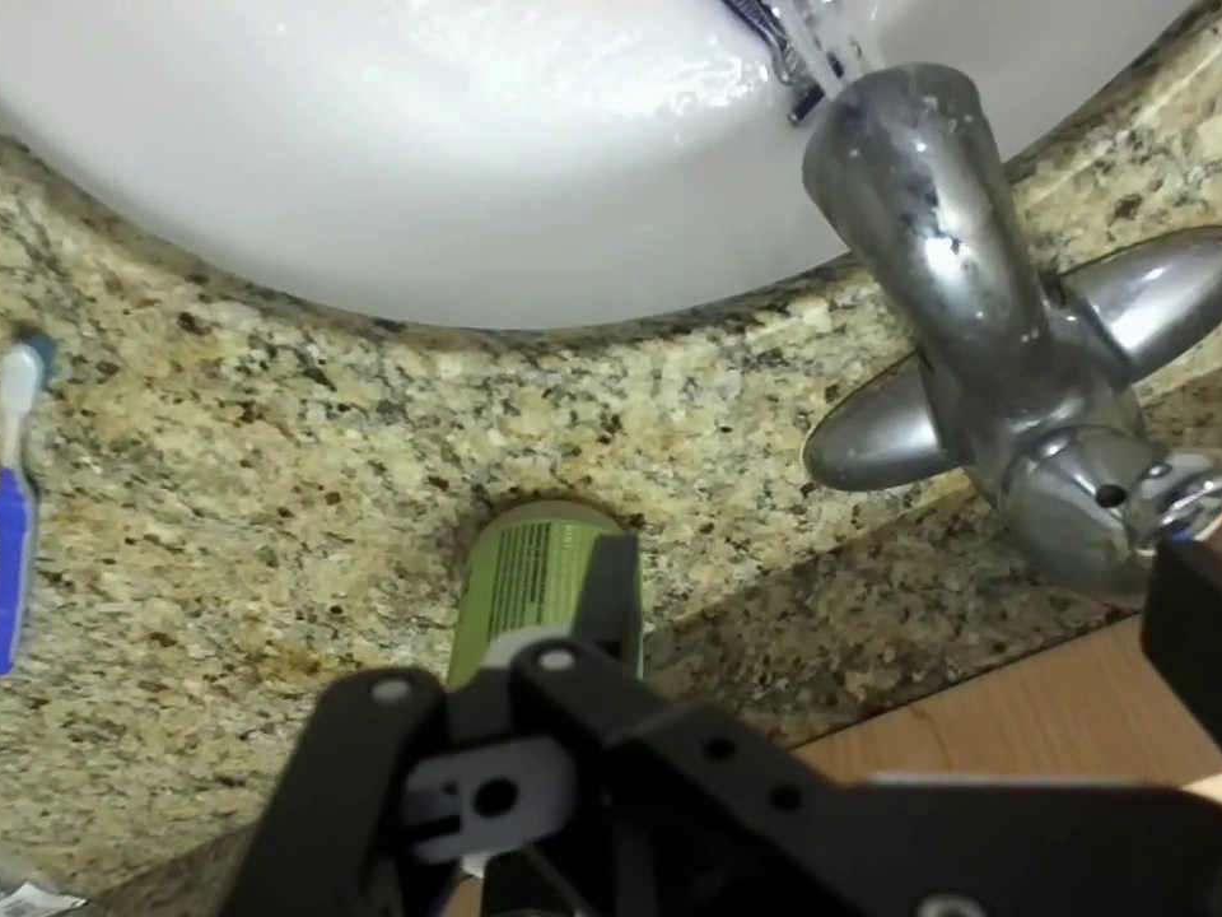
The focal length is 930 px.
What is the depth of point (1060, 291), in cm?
29.6
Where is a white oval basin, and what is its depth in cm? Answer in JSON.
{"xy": [477, 163], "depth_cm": 37.4}
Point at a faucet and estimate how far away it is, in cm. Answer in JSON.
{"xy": [1004, 405], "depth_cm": 25.7}
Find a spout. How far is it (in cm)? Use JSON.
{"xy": [903, 161], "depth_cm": 19.9}
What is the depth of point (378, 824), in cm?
8.7
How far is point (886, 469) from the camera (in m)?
0.337
